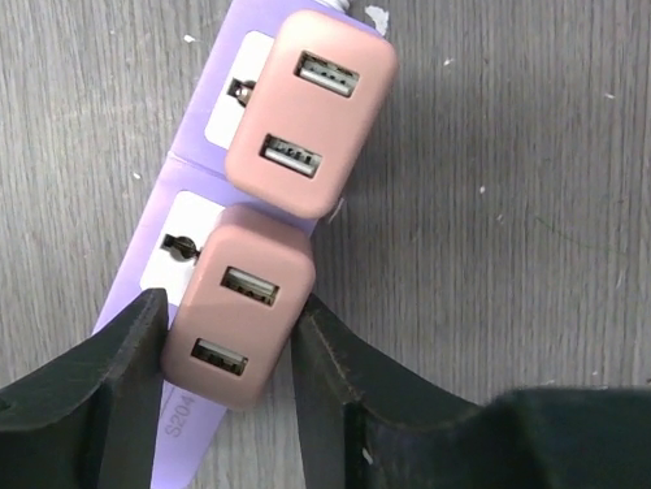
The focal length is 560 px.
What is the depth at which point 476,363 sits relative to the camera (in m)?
0.216

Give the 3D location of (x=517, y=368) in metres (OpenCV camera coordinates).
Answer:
(0.069, 0.045, 0.218)

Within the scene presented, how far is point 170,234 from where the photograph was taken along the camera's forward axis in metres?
0.159

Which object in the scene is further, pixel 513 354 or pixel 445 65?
pixel 513 354

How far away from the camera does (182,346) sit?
0.124 meters

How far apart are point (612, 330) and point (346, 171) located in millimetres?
147

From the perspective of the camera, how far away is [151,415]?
0.116 metres

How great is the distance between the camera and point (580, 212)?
0.210 m

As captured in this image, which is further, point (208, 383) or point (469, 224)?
point (469, 224)

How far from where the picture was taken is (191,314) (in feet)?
0.404

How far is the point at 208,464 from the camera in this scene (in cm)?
21.1

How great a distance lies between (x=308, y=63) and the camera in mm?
118

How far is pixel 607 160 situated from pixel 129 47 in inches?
6.58

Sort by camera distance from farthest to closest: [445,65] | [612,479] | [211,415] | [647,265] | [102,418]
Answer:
[647,265] → [445,65] → [211,415] → [102,418] → [612,479]

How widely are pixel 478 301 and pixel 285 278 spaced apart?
10.9cm

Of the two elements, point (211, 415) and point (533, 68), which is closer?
point (211, 415)

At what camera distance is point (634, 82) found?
204 mm

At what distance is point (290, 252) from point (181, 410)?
2.90 inches

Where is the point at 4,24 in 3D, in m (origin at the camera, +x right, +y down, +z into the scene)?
(-0.107, -0.074, 0.172)

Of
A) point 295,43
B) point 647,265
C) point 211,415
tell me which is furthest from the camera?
point 647,265

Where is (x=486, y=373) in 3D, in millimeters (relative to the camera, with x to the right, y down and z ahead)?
(58, 47, 217)

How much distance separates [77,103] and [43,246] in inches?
2.05

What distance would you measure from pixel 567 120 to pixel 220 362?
147 millimetres
